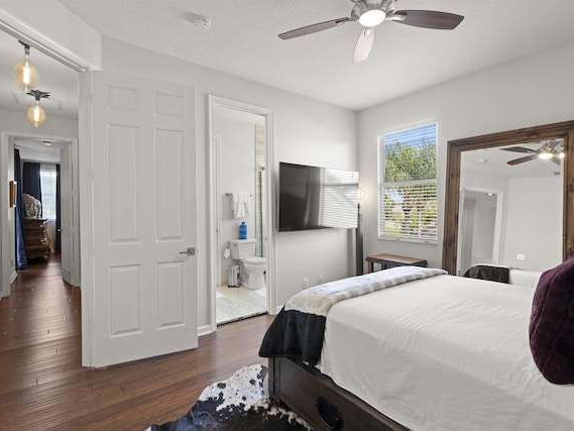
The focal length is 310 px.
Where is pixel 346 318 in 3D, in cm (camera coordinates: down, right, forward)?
(54, 31, 165)

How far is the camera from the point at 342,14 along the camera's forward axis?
2.39 metres

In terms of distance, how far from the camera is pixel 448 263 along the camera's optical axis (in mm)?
3629

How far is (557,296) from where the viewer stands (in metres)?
1.09

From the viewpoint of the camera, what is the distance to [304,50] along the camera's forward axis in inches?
115

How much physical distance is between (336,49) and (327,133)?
1.48 meters

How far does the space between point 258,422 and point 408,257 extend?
2836 millimetres

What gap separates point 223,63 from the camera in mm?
3120

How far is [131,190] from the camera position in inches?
103

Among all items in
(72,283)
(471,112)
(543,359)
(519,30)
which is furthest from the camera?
(72,283)

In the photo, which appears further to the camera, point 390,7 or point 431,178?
point 431,178

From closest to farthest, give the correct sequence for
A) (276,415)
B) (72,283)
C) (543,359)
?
(543,359), (276,415), (72,283)

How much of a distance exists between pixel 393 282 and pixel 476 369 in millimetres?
1028

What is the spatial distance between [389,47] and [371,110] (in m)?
1.66

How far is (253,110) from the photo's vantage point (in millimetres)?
3600

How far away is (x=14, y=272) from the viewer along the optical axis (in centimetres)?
561

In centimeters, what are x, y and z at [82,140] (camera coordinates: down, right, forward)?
(-60, -163, 246)

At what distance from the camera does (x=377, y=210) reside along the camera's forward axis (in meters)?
4.45

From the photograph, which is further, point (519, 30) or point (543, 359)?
point (519, 30)

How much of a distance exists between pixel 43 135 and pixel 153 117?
3320mm

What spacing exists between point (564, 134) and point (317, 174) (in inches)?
94.1

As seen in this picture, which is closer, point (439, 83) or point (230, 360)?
point (230, 360)

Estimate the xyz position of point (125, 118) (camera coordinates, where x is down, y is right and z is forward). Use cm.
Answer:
(-81, -134, 258)
